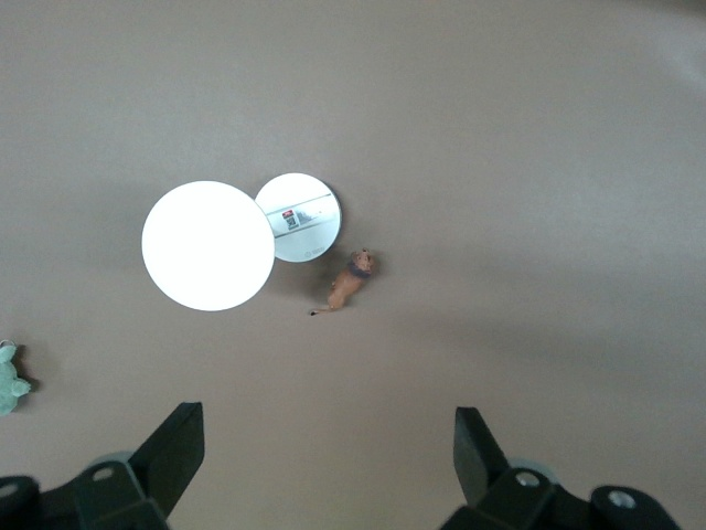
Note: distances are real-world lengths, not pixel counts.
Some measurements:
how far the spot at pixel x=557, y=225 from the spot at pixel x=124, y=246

61.8 cm

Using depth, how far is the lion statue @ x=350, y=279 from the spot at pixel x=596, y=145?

38.1 cm

